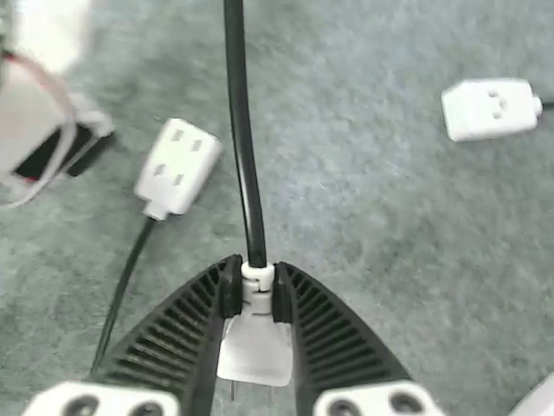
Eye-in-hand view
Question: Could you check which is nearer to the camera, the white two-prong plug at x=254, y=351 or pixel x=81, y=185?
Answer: white two-prong plug at x=254, y=351

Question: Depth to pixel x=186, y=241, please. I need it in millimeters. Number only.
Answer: 248

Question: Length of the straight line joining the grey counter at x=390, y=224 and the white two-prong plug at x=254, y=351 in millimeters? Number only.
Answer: 137

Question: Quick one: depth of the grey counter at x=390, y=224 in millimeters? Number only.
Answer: 241

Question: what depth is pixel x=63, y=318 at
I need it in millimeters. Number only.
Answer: 241

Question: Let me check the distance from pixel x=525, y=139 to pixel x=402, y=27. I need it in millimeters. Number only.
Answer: 107

